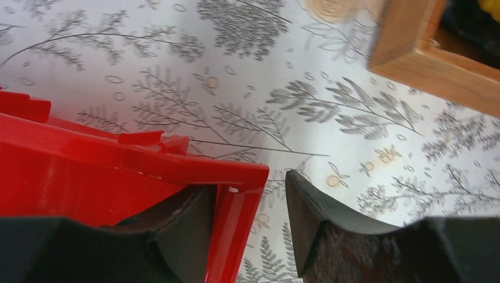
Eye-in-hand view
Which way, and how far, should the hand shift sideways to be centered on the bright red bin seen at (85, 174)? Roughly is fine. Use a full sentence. I need to move sideways to line up with the bright red bin, and the move is 11 cm left.
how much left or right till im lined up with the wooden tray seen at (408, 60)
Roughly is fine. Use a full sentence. With respect to the gripper tips, the lateral displacement of the wooden tray is 9 cm right.
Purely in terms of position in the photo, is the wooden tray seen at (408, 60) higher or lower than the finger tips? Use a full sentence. The wooden tray seen at (408, 60) is higher in the photo.
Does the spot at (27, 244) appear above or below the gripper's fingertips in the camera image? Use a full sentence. In the camera image, the spot at (27, 244) is below the gripper's fingertips.
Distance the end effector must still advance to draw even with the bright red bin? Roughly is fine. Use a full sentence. The gripper's remaining advance to be level with the bright red bin is 1 cm.
